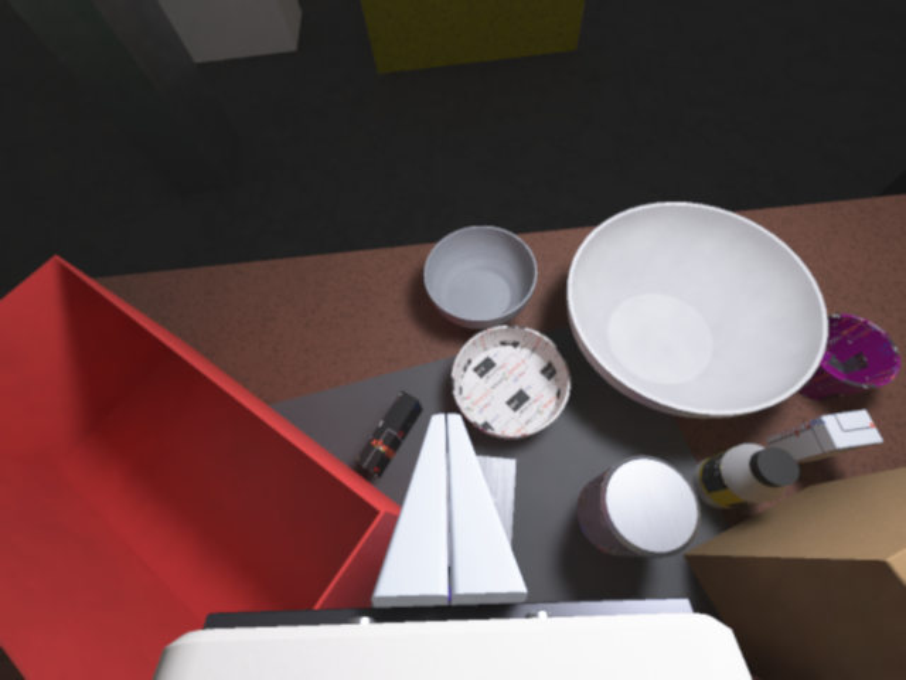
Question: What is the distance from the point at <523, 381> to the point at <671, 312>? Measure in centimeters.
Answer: Roughly 20cm.

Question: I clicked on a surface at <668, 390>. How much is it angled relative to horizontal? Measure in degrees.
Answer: Roughly 39°.

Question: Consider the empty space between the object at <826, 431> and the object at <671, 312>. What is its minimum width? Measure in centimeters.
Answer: Roughly 3cm.

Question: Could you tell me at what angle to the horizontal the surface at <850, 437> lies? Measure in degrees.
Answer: Roughly 0°.

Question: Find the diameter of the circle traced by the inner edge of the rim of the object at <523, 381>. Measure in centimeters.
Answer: Roughly 12cm.

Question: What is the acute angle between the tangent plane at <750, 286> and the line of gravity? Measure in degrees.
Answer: Roughly 34°.

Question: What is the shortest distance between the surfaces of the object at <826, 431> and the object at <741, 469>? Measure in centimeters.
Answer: Roughly 4cm.

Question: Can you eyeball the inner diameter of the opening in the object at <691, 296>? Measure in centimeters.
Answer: Roughly 23cm.

